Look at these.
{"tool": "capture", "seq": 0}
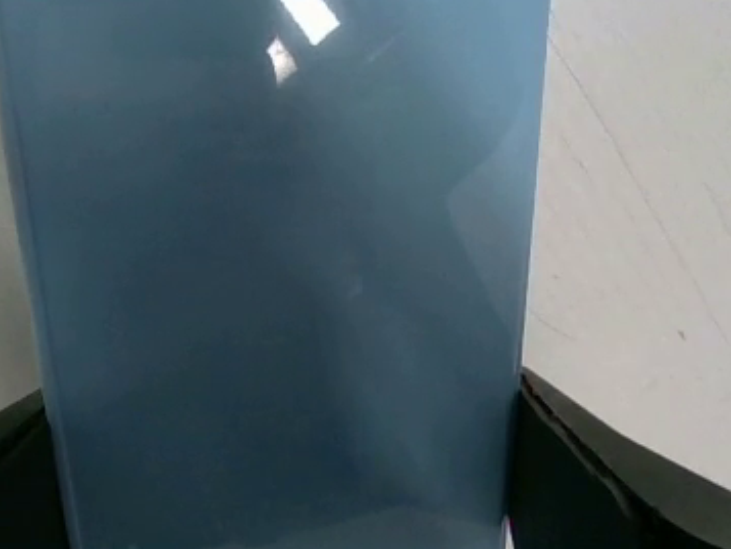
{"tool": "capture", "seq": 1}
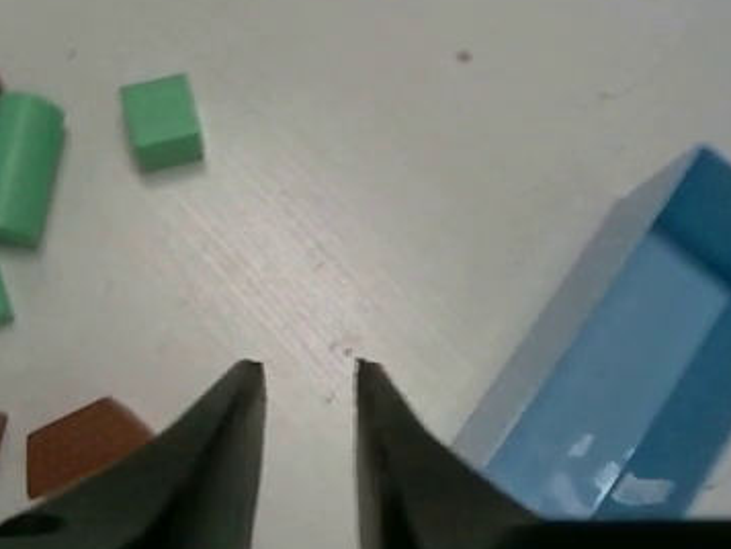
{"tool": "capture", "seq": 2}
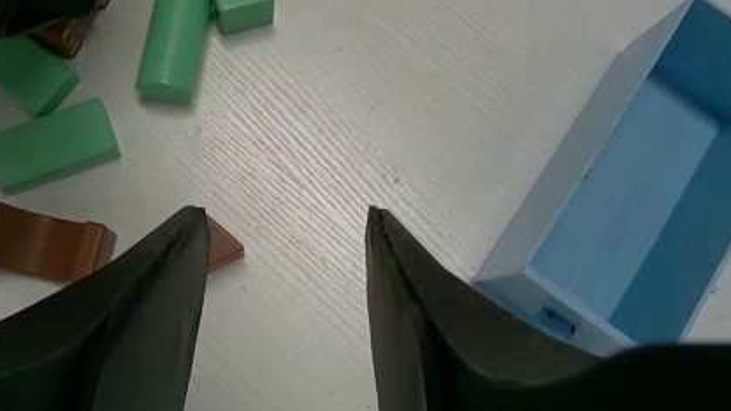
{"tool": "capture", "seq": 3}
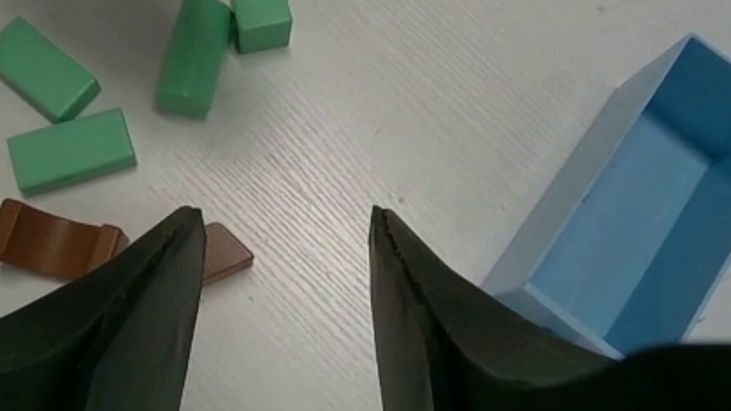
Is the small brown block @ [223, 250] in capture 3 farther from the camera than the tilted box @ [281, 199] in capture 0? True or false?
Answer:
True.
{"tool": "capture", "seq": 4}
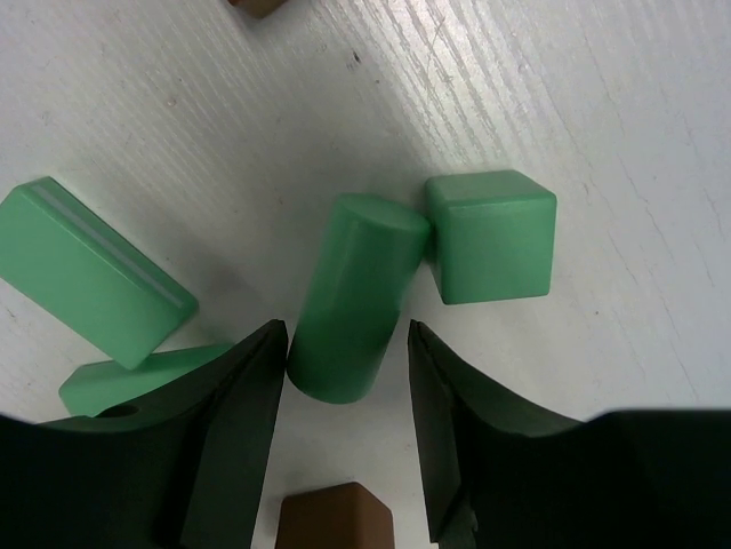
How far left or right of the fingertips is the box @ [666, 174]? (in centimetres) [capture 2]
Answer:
20.1cm right.
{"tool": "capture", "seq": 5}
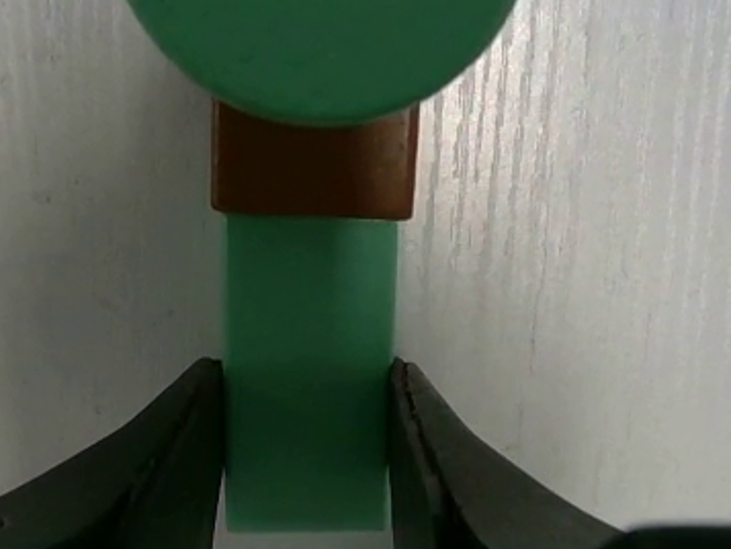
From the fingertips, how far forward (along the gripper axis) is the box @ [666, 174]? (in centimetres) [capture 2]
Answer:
Roughly 14.9cm.
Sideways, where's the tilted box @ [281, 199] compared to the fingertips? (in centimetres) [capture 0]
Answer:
0.2cm left.
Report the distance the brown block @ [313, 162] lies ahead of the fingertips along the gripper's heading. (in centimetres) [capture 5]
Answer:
Roughly 0.5cm.
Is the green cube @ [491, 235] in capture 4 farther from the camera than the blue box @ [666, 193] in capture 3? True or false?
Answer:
False.
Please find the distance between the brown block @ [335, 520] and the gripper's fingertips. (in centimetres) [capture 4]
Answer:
Roughly 8.3cm.
